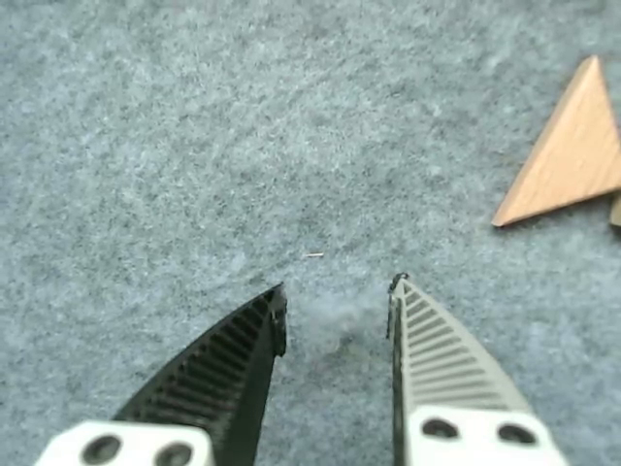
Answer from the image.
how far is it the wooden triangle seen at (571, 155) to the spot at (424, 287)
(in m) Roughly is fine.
0.05 m
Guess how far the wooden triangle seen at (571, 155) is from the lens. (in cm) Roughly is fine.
11 cm
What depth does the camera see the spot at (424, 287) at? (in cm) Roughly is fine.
13 cm
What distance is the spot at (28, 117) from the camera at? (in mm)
144 mm
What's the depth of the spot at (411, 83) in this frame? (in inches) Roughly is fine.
5 in
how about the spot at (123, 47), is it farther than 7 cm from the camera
yes
